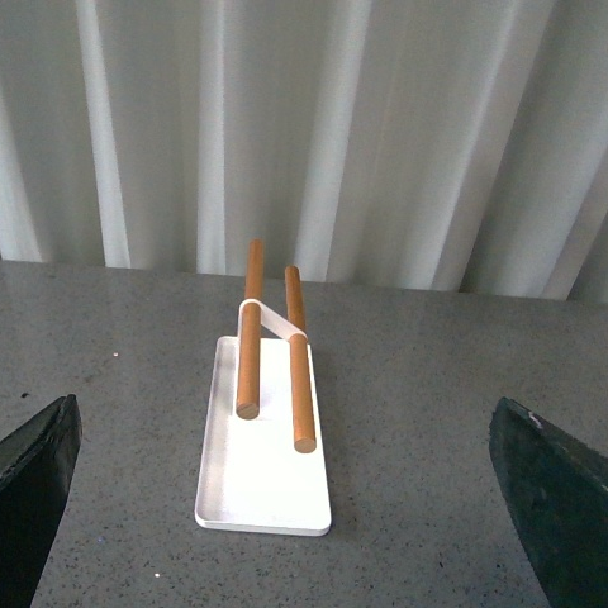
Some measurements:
**Along the gripper's forward direction, how far do the fingertips have left to the white tray at (257, 487)?
[1] 0.211 meters
[2] 0.382 meters
[3] 0.117 meters
[4] 0.691 meters**
1

**Homework: in the wrist camera image, how far above or below the gripper axis is the white tray at (257, 487)?
[1] up by 0.264 meters
[2] down by 0.264 meters**
2

